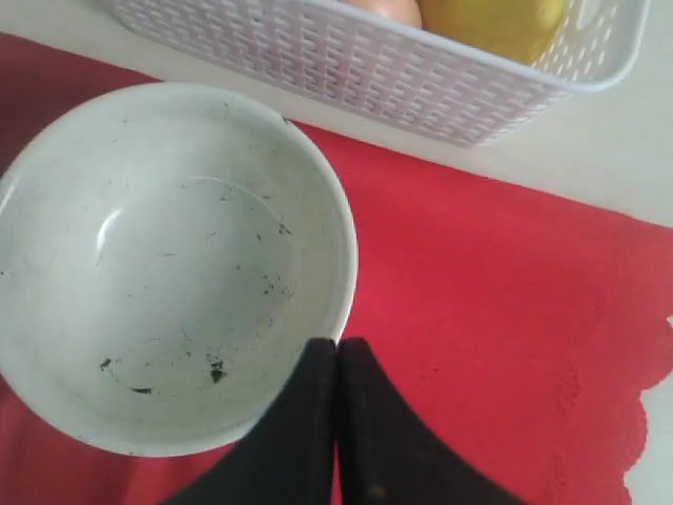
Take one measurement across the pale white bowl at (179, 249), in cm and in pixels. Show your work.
Real size ≈ 12.5 cm
Opposite edges: (178, 84), (178, 453)
Size in the image = 453 - 84 = 369 px
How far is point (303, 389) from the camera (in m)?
0.091
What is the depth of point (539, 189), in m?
0.244
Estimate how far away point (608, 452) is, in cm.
22.4
